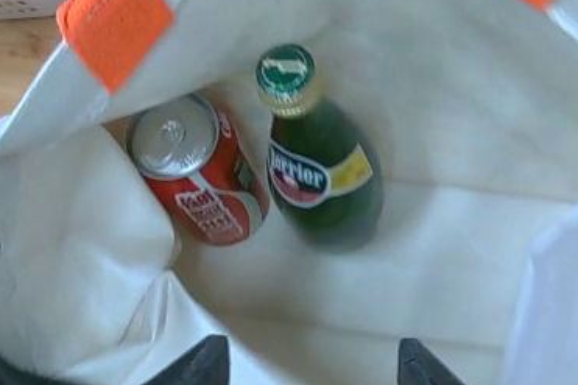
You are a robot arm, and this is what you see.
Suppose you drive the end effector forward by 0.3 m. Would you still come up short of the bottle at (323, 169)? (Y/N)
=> N
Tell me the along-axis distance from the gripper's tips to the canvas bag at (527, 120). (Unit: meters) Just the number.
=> 0.201
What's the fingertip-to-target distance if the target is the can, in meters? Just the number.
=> 0.212
